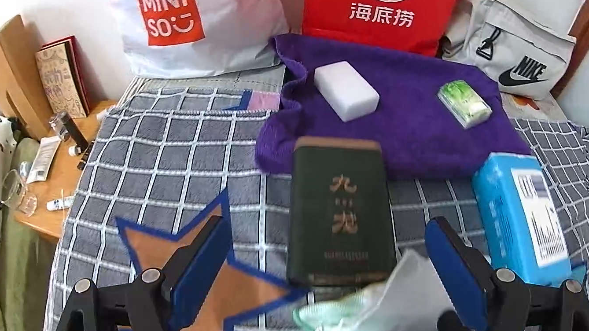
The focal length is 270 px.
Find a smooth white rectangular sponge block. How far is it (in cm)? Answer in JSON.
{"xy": [347, 96], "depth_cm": 31.9}
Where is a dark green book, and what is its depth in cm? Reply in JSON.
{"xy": [340, 215], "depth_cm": 19.5}
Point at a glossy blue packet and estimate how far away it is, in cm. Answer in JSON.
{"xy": [520, 219], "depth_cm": 21.6}
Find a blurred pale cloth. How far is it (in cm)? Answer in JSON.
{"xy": [377, 325], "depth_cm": 16.7}
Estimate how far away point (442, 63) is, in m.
0.409
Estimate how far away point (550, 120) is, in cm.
43.9
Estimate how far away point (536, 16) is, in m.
0.383
